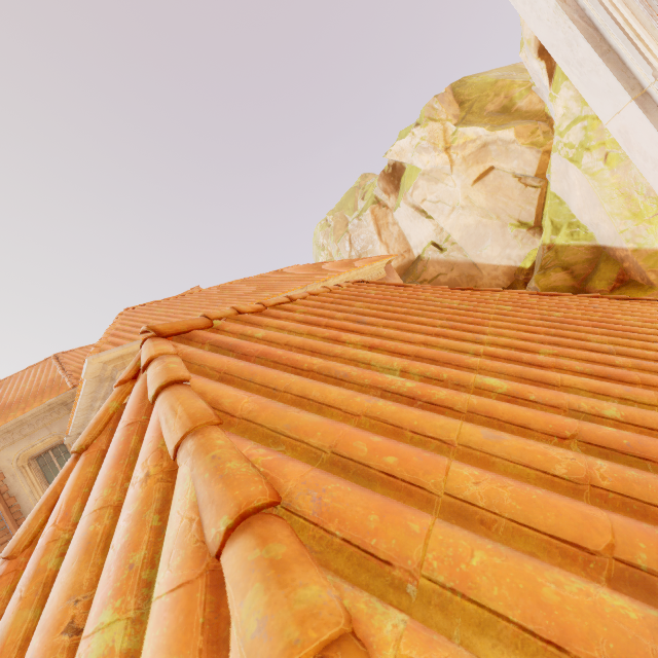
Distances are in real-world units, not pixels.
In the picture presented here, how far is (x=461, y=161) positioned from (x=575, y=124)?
5.80 metres

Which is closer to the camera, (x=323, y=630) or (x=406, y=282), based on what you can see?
(x=323, y=630)

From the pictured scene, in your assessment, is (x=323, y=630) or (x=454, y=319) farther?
(x=454, y=319)

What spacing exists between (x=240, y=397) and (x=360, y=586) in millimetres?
838

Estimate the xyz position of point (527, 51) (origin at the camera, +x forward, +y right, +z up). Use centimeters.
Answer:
(1076, 651, 906)

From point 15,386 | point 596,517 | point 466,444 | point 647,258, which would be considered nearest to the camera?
point 596,517

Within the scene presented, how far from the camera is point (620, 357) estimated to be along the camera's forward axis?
2023 mm

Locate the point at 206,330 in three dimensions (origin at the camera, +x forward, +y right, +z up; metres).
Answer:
(2.41, -0.90, -0.01)

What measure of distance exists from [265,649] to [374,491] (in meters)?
0.45

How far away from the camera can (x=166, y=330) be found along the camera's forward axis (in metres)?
2.05

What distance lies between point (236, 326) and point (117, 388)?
0.84 metres

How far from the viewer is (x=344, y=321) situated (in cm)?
275

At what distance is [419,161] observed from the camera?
1667cm

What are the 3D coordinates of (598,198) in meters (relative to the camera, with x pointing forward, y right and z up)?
(9.16, 7.52, 3.62)

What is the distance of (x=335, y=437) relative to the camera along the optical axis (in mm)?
1129

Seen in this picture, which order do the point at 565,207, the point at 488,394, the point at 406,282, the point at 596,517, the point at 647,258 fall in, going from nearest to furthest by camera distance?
the point at 596,517, the point at 488,394, the point at 647,258, the point at 565,207, the point at 406,282

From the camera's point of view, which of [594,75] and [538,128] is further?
[538,128]

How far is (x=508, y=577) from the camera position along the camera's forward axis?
68cm

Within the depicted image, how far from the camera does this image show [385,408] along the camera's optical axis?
4.34 feet

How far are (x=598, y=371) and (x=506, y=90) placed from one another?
1785 cm

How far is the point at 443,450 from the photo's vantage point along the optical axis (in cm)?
115

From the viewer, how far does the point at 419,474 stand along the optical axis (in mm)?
977

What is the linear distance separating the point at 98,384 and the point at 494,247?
51.8 feet
